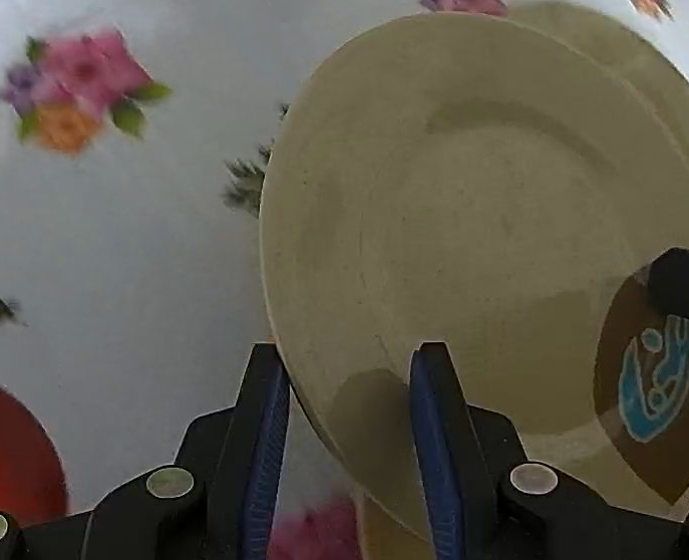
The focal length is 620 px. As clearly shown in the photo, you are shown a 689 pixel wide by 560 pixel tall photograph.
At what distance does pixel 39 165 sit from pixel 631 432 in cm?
18.7

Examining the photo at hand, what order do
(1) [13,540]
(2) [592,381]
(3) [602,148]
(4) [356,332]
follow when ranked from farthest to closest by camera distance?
(3) [602,148] > (2) [592,381] > (4) [356,332] > (1) [13,540]

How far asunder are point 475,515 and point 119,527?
0.045 m

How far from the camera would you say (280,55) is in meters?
0.219

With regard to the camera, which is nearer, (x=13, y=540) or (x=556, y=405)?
(x=13, y=540)

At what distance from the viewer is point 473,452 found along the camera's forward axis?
88mm

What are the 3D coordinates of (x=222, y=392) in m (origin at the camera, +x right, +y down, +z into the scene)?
(-0.034, 0.032, 0.168)

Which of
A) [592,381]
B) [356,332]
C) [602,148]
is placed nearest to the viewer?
[356,332]

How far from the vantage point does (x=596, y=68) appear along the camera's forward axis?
0.175 meters

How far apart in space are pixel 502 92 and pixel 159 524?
0.144 m

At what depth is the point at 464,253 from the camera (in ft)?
0.492

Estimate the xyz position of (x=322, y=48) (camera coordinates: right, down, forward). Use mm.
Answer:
(-9, -89, 227)

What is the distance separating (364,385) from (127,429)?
0.072m

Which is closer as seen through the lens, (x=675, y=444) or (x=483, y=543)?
(x=483, y=543)

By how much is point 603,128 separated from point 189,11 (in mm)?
155

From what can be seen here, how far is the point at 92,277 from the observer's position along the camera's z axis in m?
0.166

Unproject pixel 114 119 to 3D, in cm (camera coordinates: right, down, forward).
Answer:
(-7.5, -5.1, 18.7)

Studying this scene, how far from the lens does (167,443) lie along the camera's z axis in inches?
6.20

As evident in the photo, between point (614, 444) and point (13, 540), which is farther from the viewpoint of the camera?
point (614, 444)

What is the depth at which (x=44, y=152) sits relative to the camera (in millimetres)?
175

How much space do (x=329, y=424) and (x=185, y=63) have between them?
0.478 ft

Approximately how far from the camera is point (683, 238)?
0.562 feet

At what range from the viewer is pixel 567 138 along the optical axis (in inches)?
6.76
